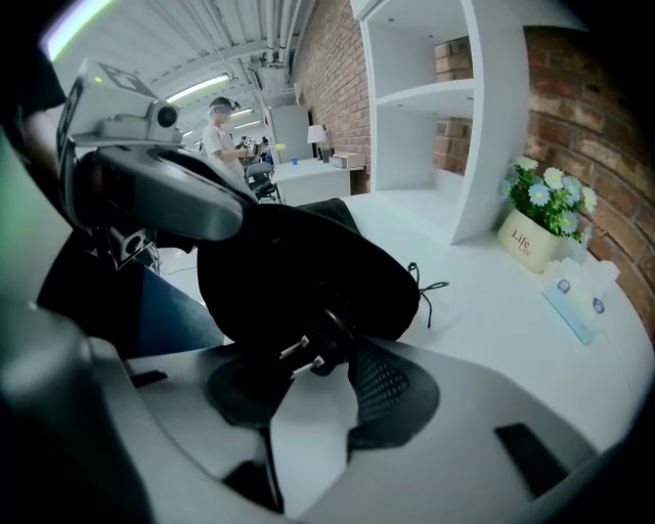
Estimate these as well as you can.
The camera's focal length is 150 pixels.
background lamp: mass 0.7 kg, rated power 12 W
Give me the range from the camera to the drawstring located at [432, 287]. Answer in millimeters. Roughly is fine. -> about 180 mm
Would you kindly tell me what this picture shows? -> A gripper's jaws are near a black fabric item on a white desk, with shelves and flowers beside a brick wall and a person standing in the background.
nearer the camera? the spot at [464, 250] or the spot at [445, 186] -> the spot at [464, 250]
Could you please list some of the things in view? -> Black drawstring bag, potted flowers, white shelves, brick wall
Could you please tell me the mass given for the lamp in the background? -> 0.7 kg
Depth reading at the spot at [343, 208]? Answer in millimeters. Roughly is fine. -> about 341 mm
